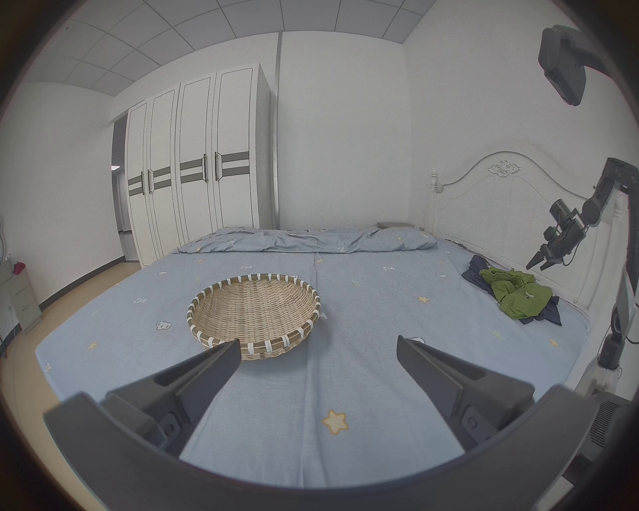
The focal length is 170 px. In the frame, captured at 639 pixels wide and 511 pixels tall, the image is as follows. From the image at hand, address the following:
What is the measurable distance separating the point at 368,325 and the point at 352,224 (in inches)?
63.76

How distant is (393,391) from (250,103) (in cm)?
178.8

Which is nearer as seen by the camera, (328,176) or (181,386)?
(181,386)

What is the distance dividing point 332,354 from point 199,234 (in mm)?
1595

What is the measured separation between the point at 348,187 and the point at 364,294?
1.57m

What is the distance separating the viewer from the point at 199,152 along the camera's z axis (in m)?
1.14

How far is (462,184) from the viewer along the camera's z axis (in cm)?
97.0

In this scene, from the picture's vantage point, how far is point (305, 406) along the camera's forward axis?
0.662ft

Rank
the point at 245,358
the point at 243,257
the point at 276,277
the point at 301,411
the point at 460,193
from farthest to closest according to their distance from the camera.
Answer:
1. the point at 460,193
2. the point at 243,257
3. the point at 276,277
4. the point at 245,358
5. the point at 301,411

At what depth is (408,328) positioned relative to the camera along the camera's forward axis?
360 millimetres

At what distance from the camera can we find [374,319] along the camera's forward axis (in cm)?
39.9

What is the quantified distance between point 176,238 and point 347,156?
1942 millimetres

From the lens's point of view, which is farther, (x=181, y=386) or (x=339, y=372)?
(x=339, y=372)

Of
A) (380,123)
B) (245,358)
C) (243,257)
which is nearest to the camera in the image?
(245,358)

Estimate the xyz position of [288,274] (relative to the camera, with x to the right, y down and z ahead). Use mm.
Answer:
(-117, 70, 643)

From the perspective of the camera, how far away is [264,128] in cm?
134.5

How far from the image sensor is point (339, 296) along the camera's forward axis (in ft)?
1.64

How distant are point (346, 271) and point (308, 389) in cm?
48.1

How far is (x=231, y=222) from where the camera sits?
4.479 ft

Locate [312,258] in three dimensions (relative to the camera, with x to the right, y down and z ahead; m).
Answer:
(-0.031, 0.011, 0.802)

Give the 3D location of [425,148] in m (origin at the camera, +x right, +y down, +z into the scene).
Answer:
(1.060, -1.077, 1.390)

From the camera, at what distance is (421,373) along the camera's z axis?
67 mm

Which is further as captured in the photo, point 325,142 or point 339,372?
point 325,142
